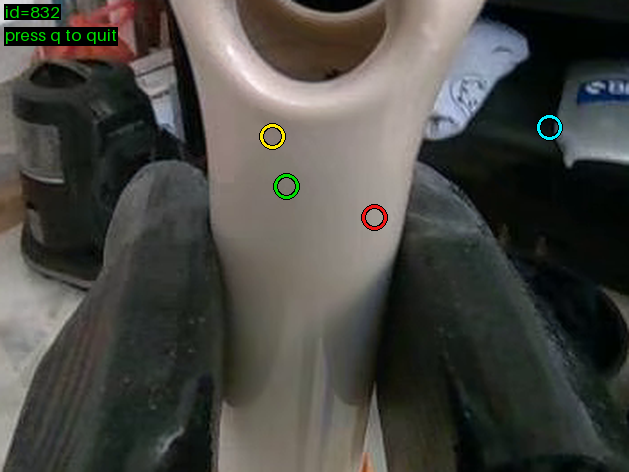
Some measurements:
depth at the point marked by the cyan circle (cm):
96.6
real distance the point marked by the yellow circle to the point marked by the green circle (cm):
0.5
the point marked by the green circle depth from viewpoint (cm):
6.8
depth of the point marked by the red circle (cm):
7.2
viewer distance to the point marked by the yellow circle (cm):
6.5
